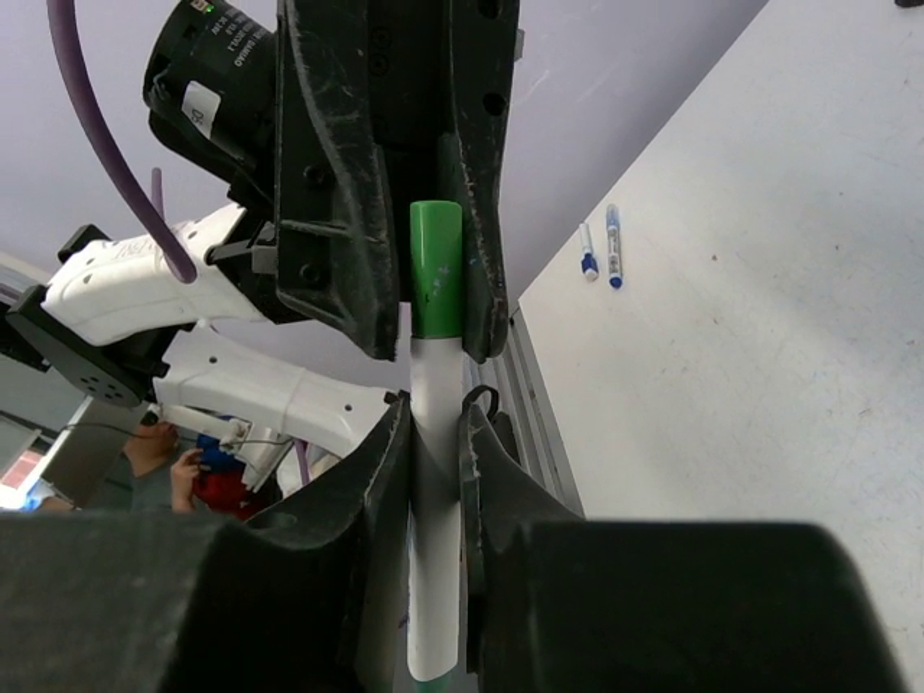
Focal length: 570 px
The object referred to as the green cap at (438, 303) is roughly 30 millimetres long.
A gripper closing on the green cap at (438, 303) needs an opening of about 11 millimetres.
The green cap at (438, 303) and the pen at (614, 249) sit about 522 millimetres from each other.
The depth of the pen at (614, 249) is 611 millimetres.
